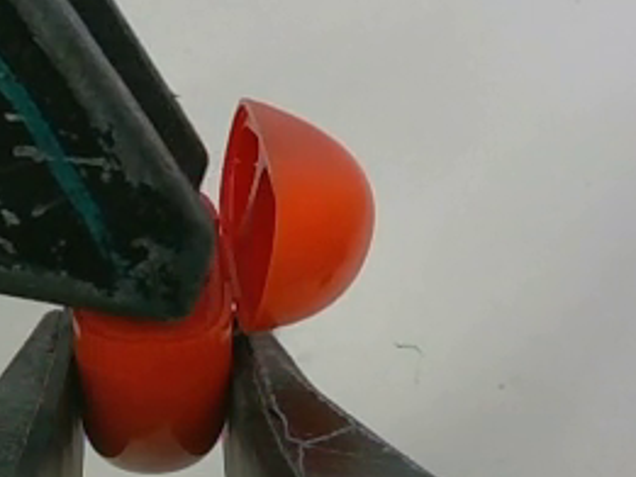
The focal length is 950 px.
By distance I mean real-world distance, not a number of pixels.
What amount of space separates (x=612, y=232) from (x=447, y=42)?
0.435 ft

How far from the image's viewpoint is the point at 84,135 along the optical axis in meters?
0.091

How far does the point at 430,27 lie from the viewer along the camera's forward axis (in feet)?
1.597

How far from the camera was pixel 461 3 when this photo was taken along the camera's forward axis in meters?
0.504

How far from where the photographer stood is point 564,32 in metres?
0.493

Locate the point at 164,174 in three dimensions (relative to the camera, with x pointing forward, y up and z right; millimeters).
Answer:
(97, 7, -16)

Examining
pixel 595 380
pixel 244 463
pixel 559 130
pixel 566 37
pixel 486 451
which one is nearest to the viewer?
pixel 244 463

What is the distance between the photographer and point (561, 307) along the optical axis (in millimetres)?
375

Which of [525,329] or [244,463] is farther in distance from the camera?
[525,329]

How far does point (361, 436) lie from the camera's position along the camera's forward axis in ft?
0.322

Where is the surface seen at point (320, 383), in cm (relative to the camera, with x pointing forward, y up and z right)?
(33.9, -5.1, 0.0)

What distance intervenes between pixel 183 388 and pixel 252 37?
0.373 meters

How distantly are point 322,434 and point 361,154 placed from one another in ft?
1.078

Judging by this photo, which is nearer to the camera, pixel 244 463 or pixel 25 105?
pixel 25 105

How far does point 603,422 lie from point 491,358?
4.2 cm

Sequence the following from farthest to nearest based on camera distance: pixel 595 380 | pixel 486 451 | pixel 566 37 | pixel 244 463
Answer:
pixel 566 37 → pixel 595 380 → pixel 486 451 → pixel 244 463

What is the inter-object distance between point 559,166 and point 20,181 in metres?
0.361

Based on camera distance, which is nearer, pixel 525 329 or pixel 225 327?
pixel 225 327

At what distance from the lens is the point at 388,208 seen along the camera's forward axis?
0.399 meters

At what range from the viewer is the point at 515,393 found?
0.346 m

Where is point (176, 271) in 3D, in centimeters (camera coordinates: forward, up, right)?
(10.2, -0.4, -1.5)

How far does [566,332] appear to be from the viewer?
367mm
